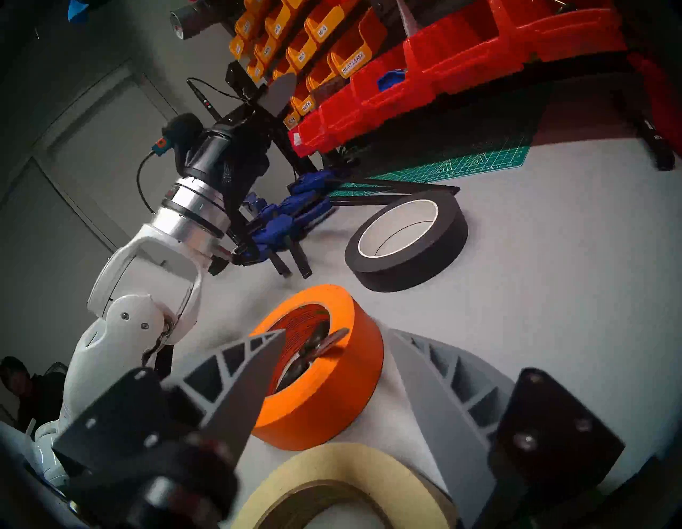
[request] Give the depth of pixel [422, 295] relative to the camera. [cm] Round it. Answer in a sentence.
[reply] The estimated depth of pixel [422, 295] from the camera is 19 centimeters.
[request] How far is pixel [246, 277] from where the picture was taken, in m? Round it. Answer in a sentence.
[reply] The z-distance from the camera to pixel [246, 277] is 0.49 meters.
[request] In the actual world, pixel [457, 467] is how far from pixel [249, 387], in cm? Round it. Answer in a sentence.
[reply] The distance from pixel [457, 467] to pixel [249, 387] is 7 centimeters.
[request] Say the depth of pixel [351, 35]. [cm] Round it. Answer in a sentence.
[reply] The camera sees pixel [351, 35] at a depth of 41 centimeters.
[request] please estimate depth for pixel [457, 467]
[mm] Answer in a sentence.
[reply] Pixel [457, 467] appears at a camera distance of 61 millimeters.
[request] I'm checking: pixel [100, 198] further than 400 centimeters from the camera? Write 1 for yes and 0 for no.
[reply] 0
